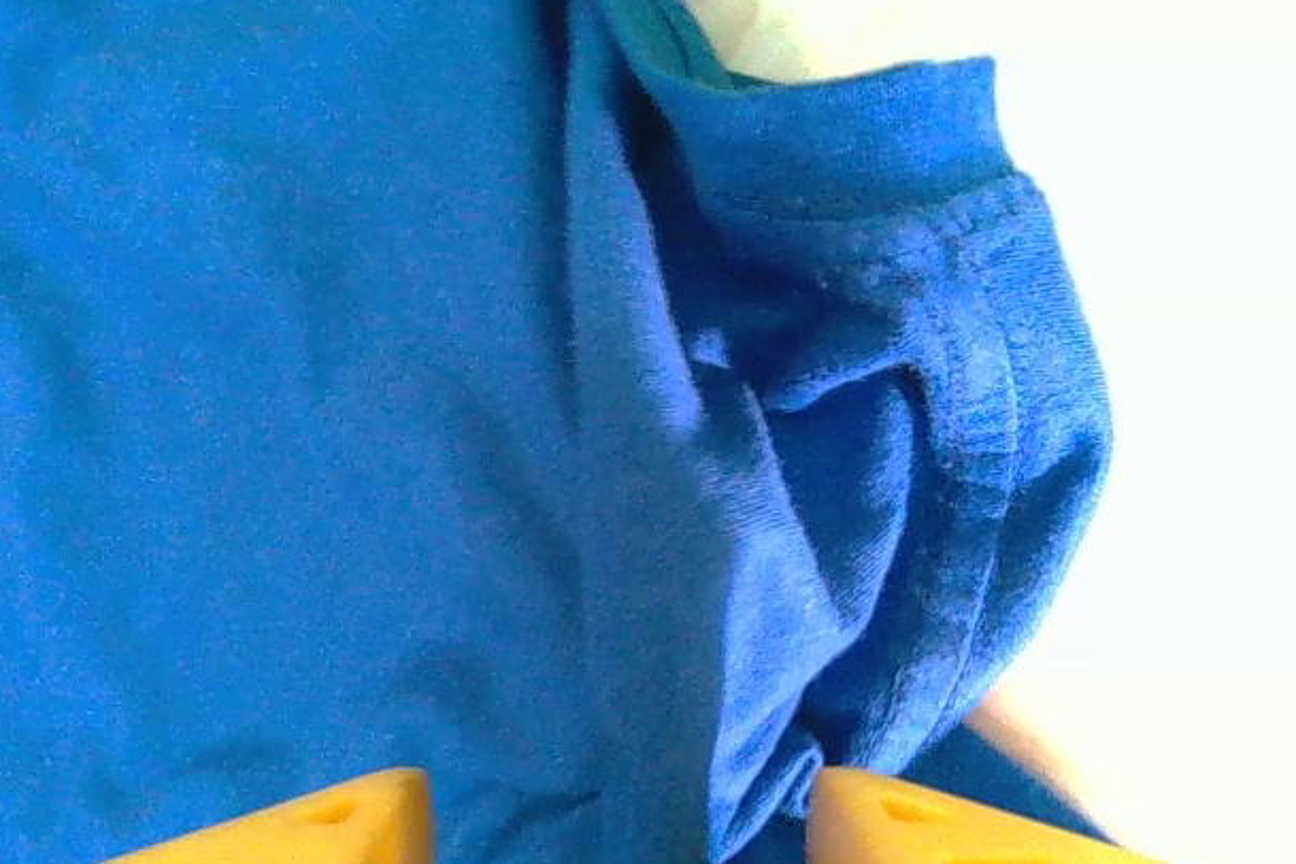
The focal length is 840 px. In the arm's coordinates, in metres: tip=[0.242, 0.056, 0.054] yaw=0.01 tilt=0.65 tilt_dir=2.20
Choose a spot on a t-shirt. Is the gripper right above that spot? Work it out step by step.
T-shirt: at (254, 403)
Where the gripper would land: (678, 769)
Gap right in the image ≈ -0.101 m
Gap up in the image ≈ 0.061 m
Image right, in the arm's axes = (cos(yaw), sin(yaw)) = (cos(0.01), sin(0.01)) = (1.000, 0.010)
Image up, in the arm's axes = (-sin(yaw), cos(yaw)) = (-0.010, 1.000)
Move = gap right × image right + gap up × image up = -0.101 × (1.000, 0.010) + 0.061 × (-0.010, 1.000) = (-0.102, 0.060) m
Target = tip + move = (0.242, 0.056) + (-0.102, 0.060) = (0.140, 0.116) m
Length of the move = √((-0.102)² + 0.060²) = 0.118 m
Lined up (within 0.02 m)? 0.118 ≥ 0.02, so no
